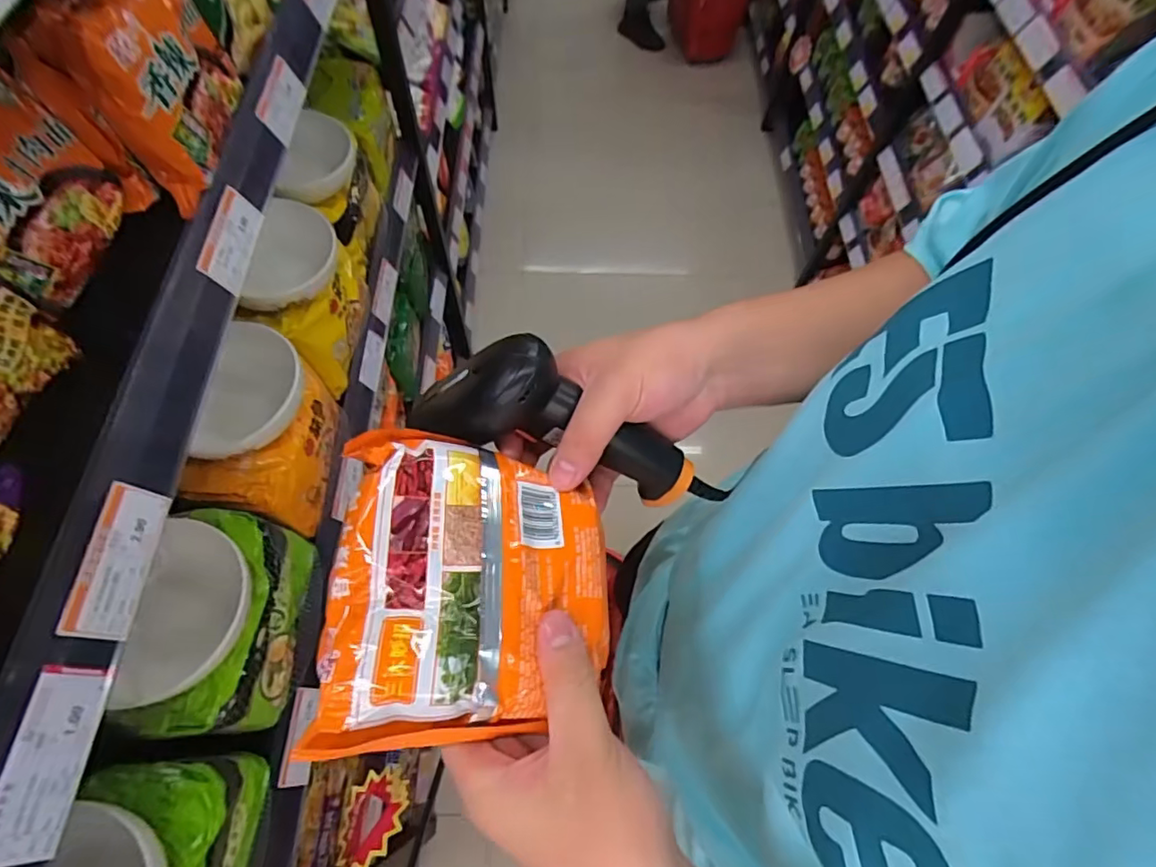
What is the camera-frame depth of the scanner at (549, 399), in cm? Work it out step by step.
Opposite edges: (423, 393), (730, 492)
Actual size across the line of sight ≈ 19.9 cm
Size in pixels = √((730 − 423)² + (492 − 393)²) = 323 px
Focal length ≈ 560 px
Depth = focal length × actual size ÷ size in pixels = 560 × 19.9 ÷ 323 = 34.5 cm
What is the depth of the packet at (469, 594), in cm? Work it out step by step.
Opposite edges: (415, 430), (415, 749)
Actual size across the line of sight ≈ 16.1 cm
Size in pixels = 749 − 430 = 319 px
Depth = focal length × actual size ÷ size in pixels = 560 × 16.1 ÷ 319 = 28.3 cm
